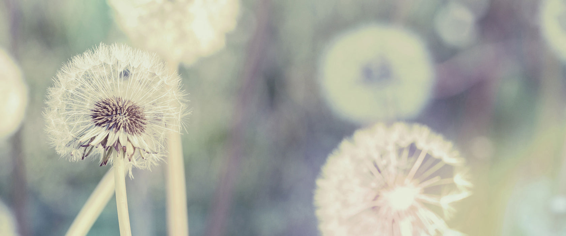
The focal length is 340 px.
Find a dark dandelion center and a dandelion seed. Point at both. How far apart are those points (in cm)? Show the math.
Dark dandelion center: pixel (119, 115), depth ≈ 9.7 cm
Dandelion seed: pixel (114, 106), depth ≈ 9.9 cm
Offset across the image ≈ 0.4 cm
Depth offset = 9.9 - 9.7 = 0.2 cm
Straight-line distance = √(offset across the image² + depth offset²) = √(0.4² + 0.2²) = 0.4 cm
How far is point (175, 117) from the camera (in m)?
0.111
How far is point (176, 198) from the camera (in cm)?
14.8
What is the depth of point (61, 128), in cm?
10.7
